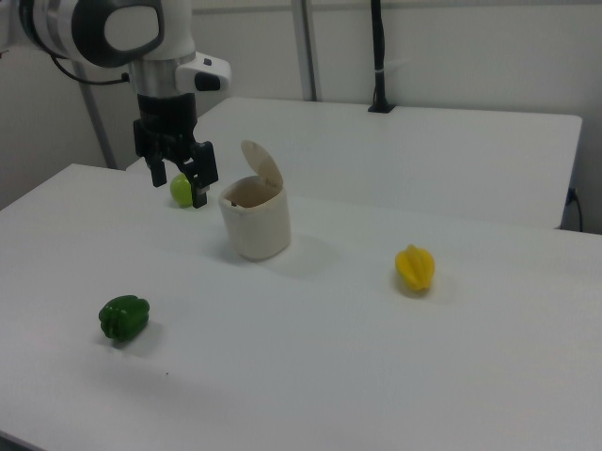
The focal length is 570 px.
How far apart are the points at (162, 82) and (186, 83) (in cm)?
3.0
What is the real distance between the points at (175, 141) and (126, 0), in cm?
21.2
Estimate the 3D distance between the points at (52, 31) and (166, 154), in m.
0.234
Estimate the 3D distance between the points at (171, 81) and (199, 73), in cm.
3.7
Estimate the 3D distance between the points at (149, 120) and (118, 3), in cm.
17.8
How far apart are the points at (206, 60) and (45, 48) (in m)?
0.192
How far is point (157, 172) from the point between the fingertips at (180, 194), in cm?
5.0
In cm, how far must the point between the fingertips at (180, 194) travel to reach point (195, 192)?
5.7
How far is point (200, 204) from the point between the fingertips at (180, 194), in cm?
5.7
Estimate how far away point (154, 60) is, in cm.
69.7
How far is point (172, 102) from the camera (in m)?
0.739
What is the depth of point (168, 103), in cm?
73.7
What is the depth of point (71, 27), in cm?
59.6
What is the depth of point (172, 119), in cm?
74.9
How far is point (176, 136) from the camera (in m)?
0.774
